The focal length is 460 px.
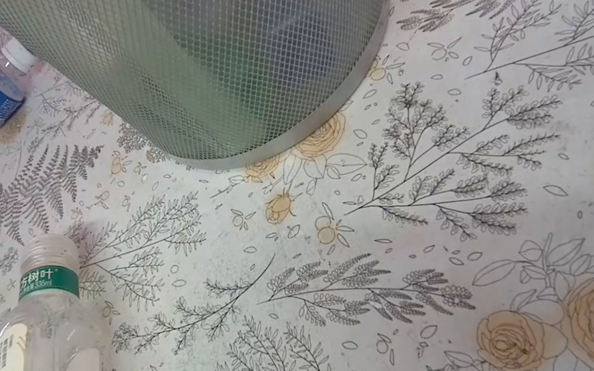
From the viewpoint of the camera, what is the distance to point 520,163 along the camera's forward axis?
255 millimetres

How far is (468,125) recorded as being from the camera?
0.274m

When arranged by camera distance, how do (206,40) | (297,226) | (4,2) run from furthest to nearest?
1. (297,226)
2. (206,40)
3. (4,2)

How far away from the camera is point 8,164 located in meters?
0.450

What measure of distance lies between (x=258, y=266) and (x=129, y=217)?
127 millimetres

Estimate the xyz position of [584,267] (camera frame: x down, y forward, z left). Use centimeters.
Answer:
(3.5, 22.3, -12.6)

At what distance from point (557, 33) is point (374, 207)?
133 millimetres

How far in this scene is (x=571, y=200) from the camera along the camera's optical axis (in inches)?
9.37

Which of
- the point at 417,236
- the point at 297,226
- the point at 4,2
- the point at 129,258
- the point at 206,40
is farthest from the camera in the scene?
the point at 129,258

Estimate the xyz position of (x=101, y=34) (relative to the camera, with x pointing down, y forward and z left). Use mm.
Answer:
(-65, 204, 91)

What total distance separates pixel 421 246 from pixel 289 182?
3.63 inches

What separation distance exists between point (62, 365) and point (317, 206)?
0.593 feet

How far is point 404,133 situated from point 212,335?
16.3cm

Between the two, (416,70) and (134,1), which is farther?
(416,70)

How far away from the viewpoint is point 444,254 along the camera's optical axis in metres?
0.248

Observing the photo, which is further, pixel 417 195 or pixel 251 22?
pixel 417 195

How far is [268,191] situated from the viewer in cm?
30.7

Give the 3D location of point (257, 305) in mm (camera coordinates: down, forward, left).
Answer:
(68, 273, 25)

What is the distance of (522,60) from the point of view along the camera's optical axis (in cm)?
28.1

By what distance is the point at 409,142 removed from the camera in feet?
0.928

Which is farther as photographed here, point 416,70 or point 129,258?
point 129,258

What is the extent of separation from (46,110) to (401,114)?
1.220 feet

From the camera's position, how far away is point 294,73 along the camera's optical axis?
0.274 meters
